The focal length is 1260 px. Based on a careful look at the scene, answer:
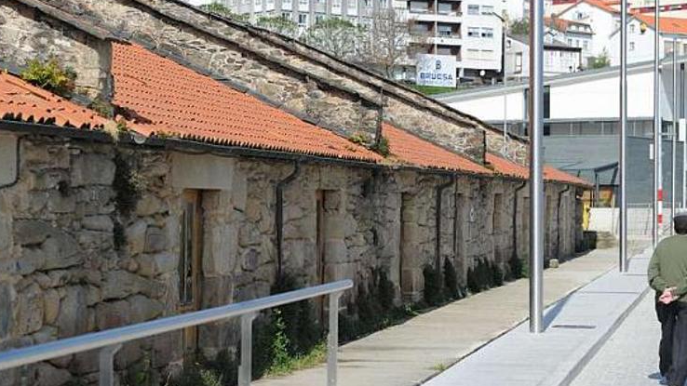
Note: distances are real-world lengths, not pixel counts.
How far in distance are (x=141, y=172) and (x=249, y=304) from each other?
4.09 meters

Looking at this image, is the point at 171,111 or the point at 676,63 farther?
the point at 676,63

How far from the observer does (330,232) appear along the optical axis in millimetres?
17204

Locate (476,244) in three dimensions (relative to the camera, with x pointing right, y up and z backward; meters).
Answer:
(2.88, -1.11, -27.42)

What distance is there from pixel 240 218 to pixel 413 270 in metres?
8.74

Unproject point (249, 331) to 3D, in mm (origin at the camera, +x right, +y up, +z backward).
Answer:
(-552, -818, -7444)

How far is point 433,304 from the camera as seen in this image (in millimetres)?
22591

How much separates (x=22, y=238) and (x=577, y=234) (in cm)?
3966

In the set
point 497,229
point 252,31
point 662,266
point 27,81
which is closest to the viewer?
point 27,81

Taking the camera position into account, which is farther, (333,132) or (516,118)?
(516,118)

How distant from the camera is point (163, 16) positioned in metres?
21.3

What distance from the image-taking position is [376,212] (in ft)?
63.3

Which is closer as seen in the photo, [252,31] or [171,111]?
[171,111]

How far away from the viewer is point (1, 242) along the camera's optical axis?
8.86m

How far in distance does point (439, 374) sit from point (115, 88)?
4566 mm

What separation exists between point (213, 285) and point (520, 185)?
67.7 feet

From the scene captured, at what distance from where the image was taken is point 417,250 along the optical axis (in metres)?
22.0

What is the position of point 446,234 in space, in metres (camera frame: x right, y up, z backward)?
(2.00, -0.81, -24.51)

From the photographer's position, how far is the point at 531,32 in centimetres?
1801

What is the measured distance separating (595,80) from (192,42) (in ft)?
179

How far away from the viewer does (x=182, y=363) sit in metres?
10.6

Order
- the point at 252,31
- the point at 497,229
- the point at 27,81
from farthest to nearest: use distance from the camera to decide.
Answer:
1. the point at 497,229
2. the point at 252,31
3. the point at 27,81

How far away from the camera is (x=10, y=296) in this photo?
8.89 meters
